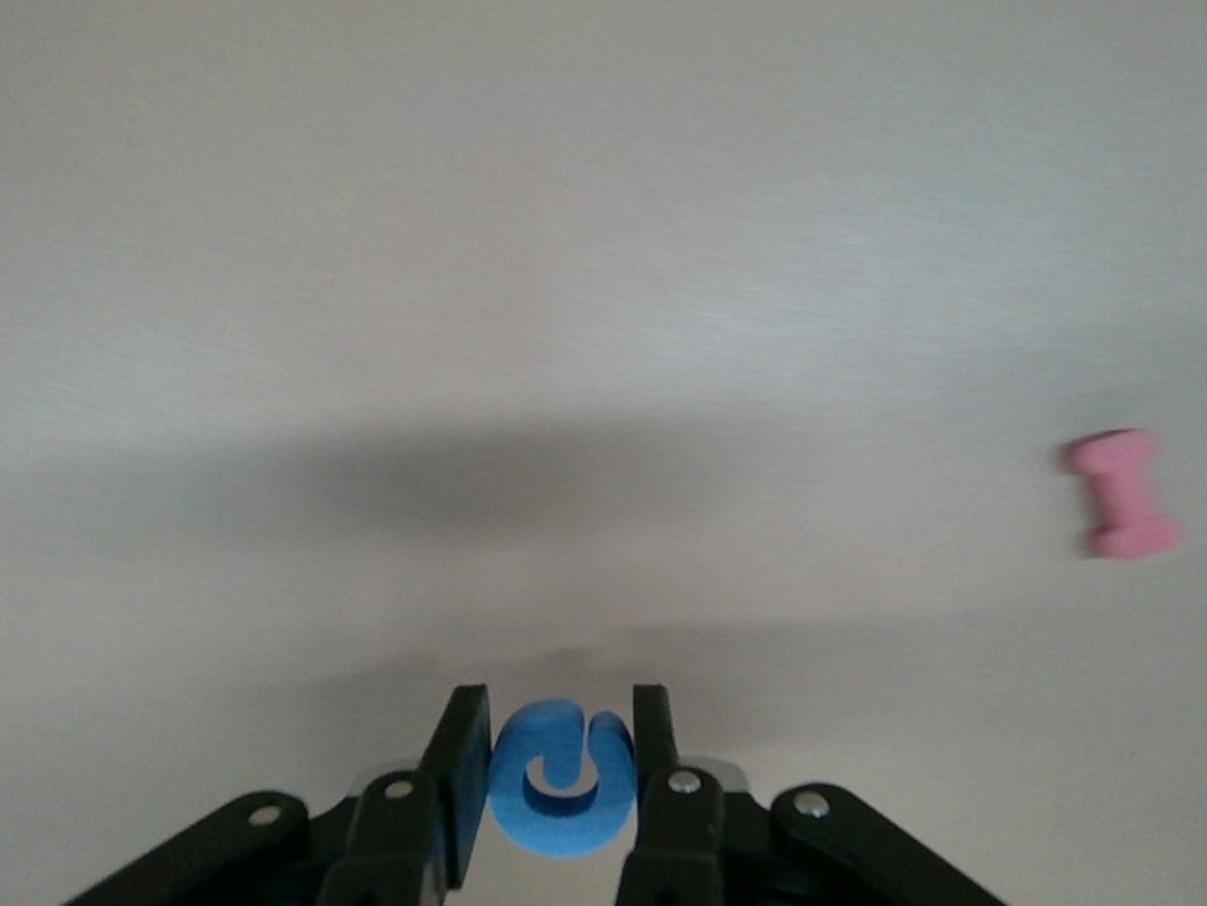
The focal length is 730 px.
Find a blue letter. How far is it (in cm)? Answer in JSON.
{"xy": [555, 780], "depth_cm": 14.8}
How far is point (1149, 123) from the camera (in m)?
0.173
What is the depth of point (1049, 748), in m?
0.187
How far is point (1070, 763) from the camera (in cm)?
18.7
